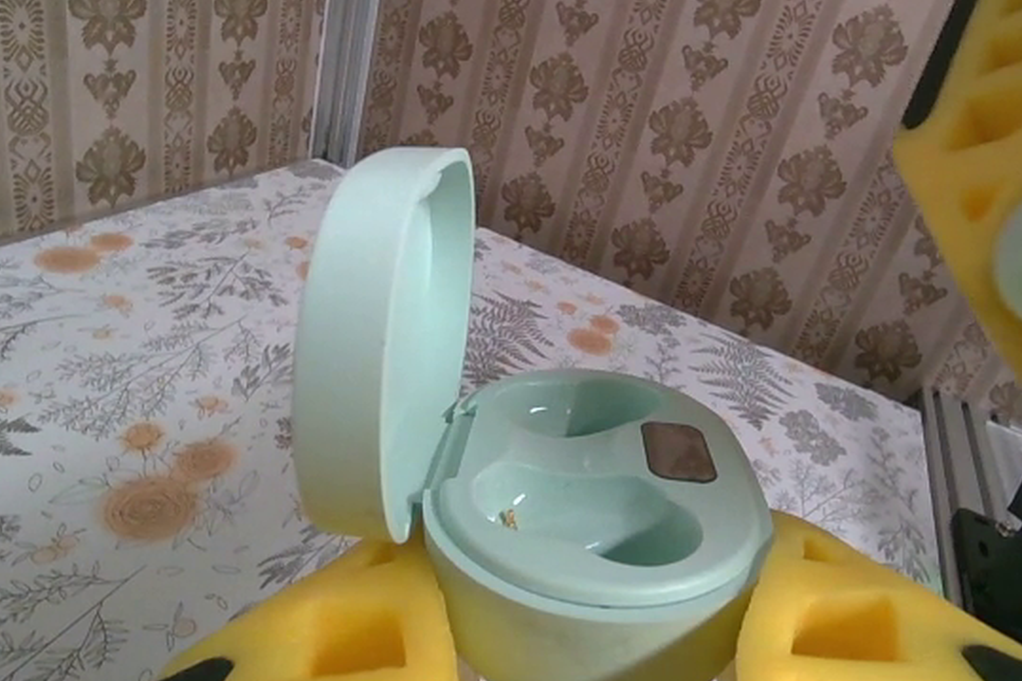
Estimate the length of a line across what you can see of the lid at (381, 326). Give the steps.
Actual size ≈ 4.0 cm
Edge pixels: (356, 534), (404, 148)
Apparent size = √((404 - 356)² + (534 - 148)²) = 389 px
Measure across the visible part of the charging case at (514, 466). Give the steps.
Actual size ≈ 5.6 cm
Edge pixels: (312, 256), (714, 675)
Apparent size = √((714 - 312)² + (675 - 256)²) = 581 px
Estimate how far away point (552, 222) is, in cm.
85.0
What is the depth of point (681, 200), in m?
0.79
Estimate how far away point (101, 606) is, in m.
0.33
